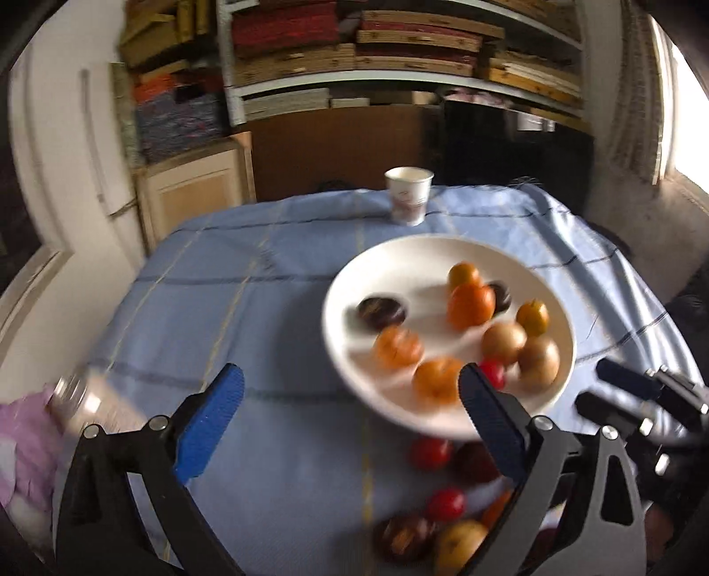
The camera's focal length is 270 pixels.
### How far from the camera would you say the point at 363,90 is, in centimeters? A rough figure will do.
103 centimeters

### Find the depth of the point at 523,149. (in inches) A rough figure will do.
38 inches

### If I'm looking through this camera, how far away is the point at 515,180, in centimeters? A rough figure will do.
107 centimeters

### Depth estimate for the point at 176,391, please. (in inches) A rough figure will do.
9 inches

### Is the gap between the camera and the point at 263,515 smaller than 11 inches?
Yes

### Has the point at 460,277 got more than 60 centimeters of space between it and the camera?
No

